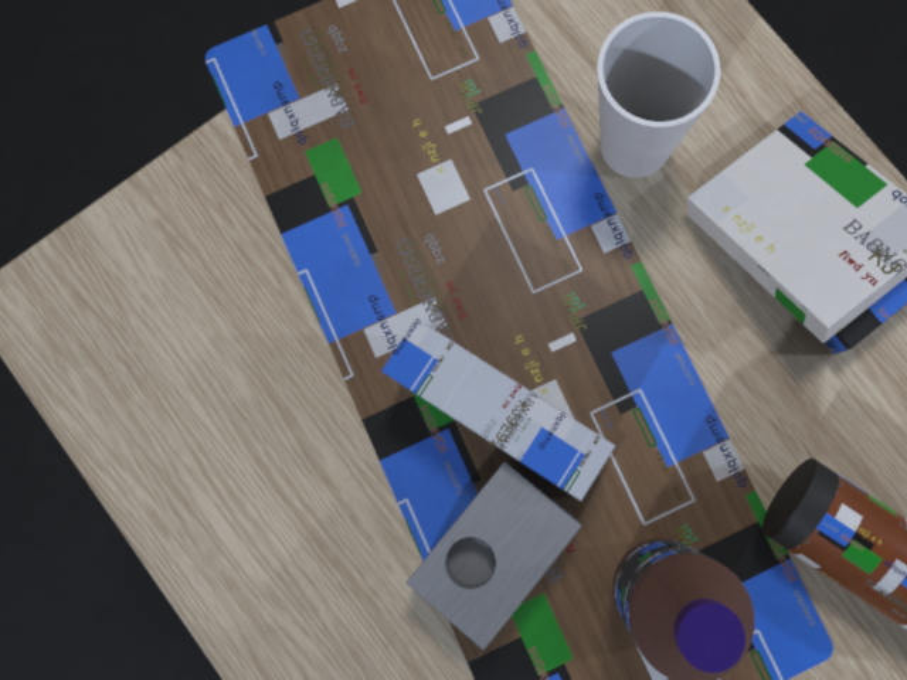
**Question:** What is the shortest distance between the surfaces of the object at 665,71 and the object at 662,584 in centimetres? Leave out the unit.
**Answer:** 23

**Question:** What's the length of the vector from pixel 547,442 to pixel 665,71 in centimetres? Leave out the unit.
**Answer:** 24

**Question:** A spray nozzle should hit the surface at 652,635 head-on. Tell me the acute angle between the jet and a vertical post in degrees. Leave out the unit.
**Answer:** 58

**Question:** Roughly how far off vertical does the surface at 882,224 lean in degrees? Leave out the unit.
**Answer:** 71

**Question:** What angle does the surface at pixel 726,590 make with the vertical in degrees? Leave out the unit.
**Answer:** 32

